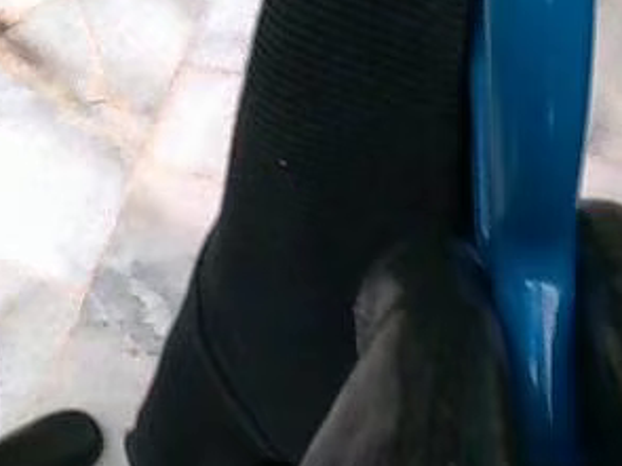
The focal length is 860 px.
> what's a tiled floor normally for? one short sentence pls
It gives a room a hard, easy-to-clean surface to walk on.
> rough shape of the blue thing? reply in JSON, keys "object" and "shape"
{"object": "glossy blue object", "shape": "long narrow strip"}
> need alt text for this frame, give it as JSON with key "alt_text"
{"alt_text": "Close-up of a black item with a ribbed section and a glossy blue object, over a pale marbled floor"}
> From the camera, how far is the point at (x=351, y=104)?
9.8 cm
